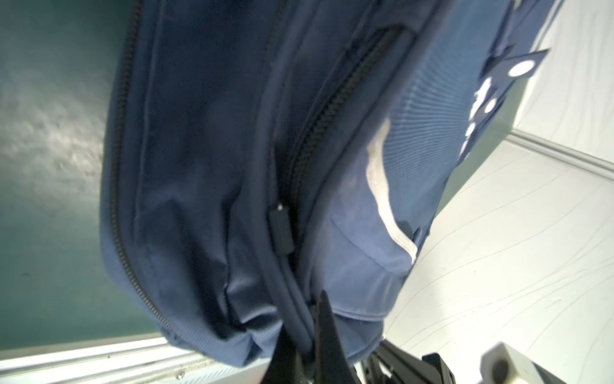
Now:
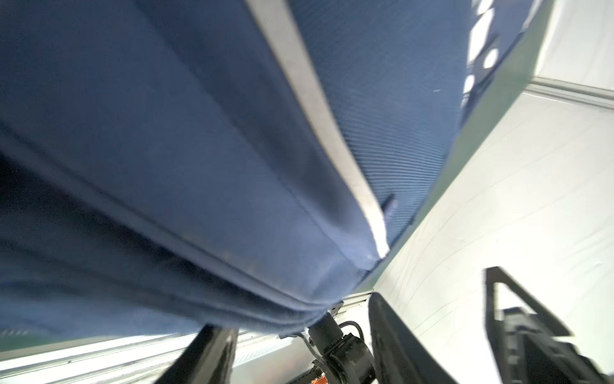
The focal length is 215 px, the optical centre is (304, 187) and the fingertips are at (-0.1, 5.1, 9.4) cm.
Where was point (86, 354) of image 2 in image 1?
[122, 351]
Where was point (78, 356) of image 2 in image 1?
[116, 352]
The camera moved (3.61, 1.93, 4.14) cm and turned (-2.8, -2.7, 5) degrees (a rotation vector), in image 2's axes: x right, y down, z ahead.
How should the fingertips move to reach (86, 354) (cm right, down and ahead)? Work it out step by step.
Same point in image 1: (122, 351)
Lens distortion: small
Without the rotation = (122, 351) rotated by (2.8, 2.7, -5) degrees = (158, 343)
Parallax in x = 158 - 86 = 72 px
Pixels from centre = 158 - 304 = -146 px
Depth = (focal length * move right - pixels from centre * move ahead) / parallax = (215 * 3.61 - (-146) * 4.14) / 72 = (776.15 - (-604.44)) / 72 = 1380.59 / 72 = 19.2 cm
Right of the camera ~ -19.5 cm
Down from the camera ~ 14.0 cm
Offset = (right, down, depth) - fingertips = (-19.5, 14.0, 19.2) - (-0.1, 5.1, 9.4) = (-19.4, 8.9, 9.8) cm
Is that point where the fingertips would close? no
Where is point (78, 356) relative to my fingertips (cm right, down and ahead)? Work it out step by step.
Same point in image 1: (116, 352)
Lens distortion: small
Without the rotation = (116, 352) rotated by (2.8, 2.7, -5) degrees = (153, 344)
Parallax in x = 153 - 78 = 75 px
Pixels from centre = 153 - 304 = -151 px
Depth = (focal length * move right - pixels from centre * move ahead) / parallax = (215 * 3.61 - (-151) * 4.14) / 75 = (776.15 - (-625.14)) / 75 = 1401.29 / 75 = 18.7 cm
Right of the camera ~ -19.6 cm
Down from the camera ~ 13.8 cm
Offset = (right, down, depth) - fingertips = (-19.6, 13.8, 18.7) - (-0.1, 5.1, 9.4) = (-19.5, 8.7, 9.3) cm
Is that point where the fingertips would close? no
